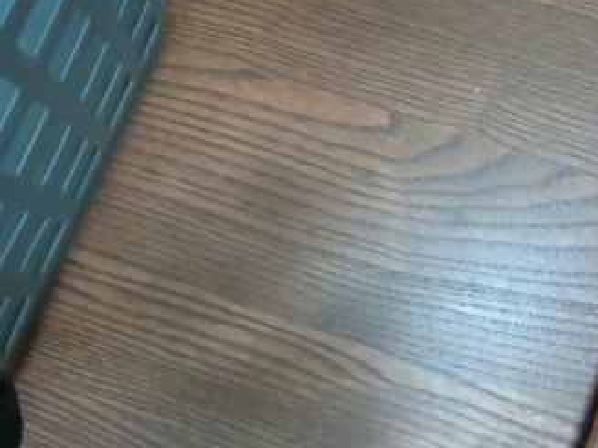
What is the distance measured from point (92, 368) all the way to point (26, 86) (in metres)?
0.166

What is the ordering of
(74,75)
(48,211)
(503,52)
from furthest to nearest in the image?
1. (503,52)
2. (48,211)
3. (74,75)

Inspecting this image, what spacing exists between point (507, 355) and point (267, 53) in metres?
0.205

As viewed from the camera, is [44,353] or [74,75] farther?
[44,353]

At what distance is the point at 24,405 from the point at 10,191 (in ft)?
0.481

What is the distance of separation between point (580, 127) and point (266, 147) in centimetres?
17.1

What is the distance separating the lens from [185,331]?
1.018 ft

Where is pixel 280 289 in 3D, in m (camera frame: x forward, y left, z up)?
(0.310, 0.009, -0.034)

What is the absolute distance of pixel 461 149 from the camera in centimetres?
31.5

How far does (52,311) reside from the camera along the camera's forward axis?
0.316m

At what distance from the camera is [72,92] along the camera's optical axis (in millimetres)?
229

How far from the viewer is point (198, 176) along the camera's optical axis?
1.053 ft

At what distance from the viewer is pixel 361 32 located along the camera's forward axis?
32.7cm

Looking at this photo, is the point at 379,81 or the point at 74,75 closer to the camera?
the point at 74,75

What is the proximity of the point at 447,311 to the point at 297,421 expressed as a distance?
0.306 ft

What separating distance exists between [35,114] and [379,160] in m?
0.173

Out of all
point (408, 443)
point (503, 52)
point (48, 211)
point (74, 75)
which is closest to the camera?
point (74, 75)

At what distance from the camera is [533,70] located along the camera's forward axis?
0.318 meters

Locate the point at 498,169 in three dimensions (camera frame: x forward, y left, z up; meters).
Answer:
(0.312, -0.107, 0.029)

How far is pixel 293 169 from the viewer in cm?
31.8

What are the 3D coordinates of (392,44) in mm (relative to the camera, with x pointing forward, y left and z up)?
(325, -52, 100)

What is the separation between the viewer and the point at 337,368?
0.996ft

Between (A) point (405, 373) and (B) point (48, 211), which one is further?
(A) point (405, 373)
